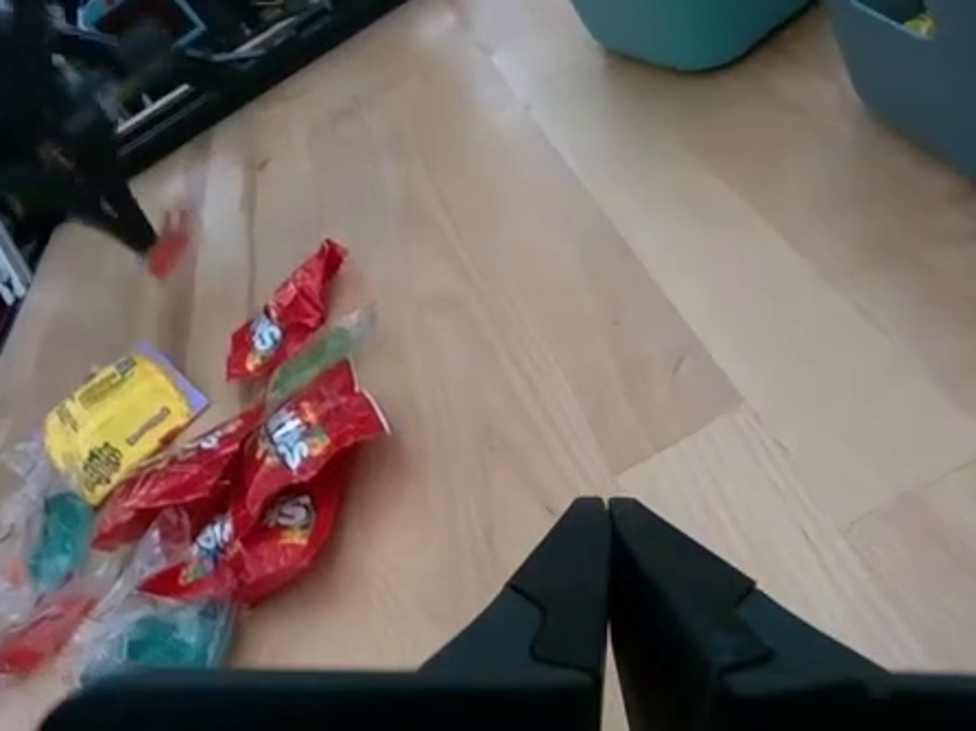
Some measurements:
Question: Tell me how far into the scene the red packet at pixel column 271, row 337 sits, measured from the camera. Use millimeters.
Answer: Depth: 353 millimeters.

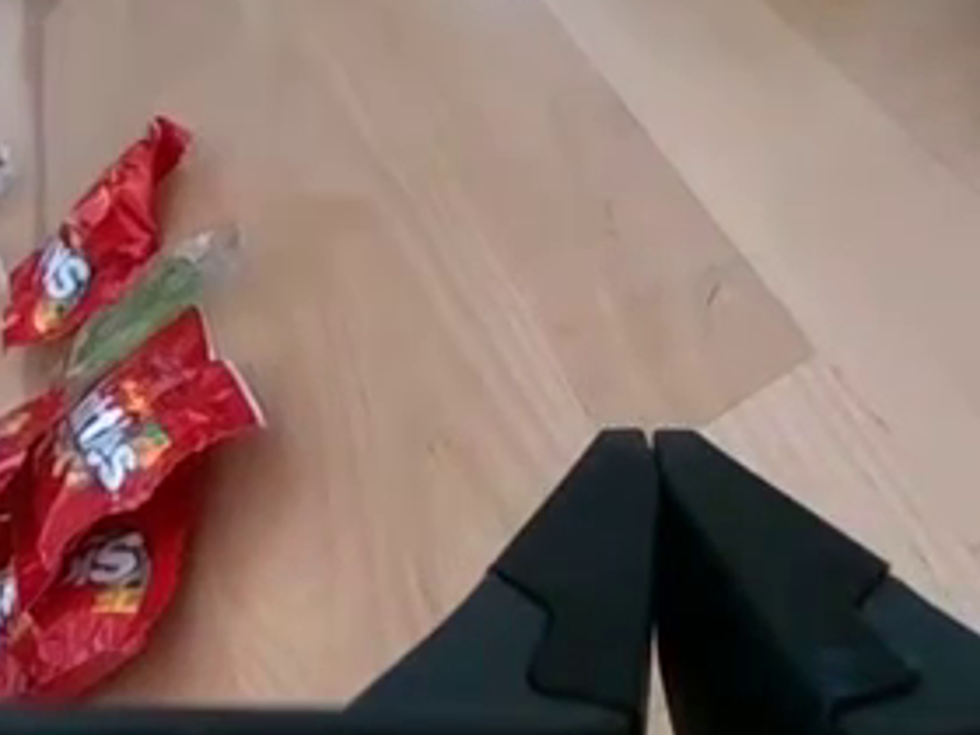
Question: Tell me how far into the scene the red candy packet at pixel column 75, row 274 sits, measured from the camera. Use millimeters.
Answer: Depth: 356 millimeters.

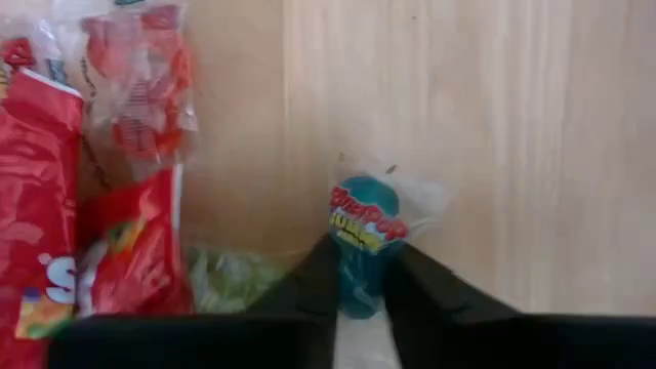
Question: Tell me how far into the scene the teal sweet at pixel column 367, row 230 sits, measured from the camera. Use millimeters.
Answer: Depth: 84 millimeters.

